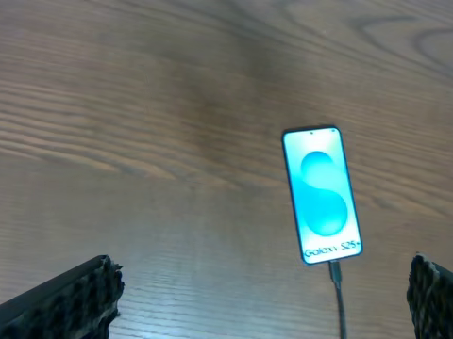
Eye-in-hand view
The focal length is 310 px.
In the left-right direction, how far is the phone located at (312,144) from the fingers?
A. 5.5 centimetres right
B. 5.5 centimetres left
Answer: A.
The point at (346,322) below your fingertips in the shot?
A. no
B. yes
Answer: B.
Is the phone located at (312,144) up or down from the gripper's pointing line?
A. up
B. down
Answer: B.
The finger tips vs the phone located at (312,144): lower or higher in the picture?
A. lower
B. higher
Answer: A.
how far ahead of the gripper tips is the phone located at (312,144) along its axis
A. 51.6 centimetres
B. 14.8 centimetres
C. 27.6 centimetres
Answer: C.
